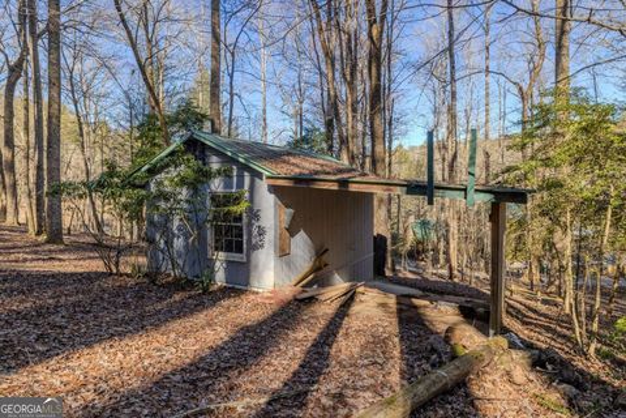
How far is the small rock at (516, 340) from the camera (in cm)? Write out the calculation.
Endpoints: (509, 331), (521, 349)
Real size: about 31.9 cm
Size in pixels = sqrt((521 - 509)^2 + (349 - 331)^2) = 22 px
Focal length: about 390 px
Depth = focal length * real size / size in pixels = 390 * 31.9 / 22 = 565.5 cm
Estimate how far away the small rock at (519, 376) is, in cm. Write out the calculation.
Endpoints: (508, 376), (526, 376)
Real size: about 22.6 cm
Size in pixels = 526 - 508 = 18 px
Depth = focal length * real size / size in pixels = 390 * 22.6 / 18 = 489.7 cm
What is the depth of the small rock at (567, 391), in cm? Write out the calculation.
Endpoints: (557, 383), (576, 396)
Real size: about 27.6 cm
Size in pixels = sqrt((576 - 557)^2 + (396 - 383)^2) = 23 px
Depth = focal length * real size / size in pixels = 390 * 27.6 / 23 = 468.0 cm
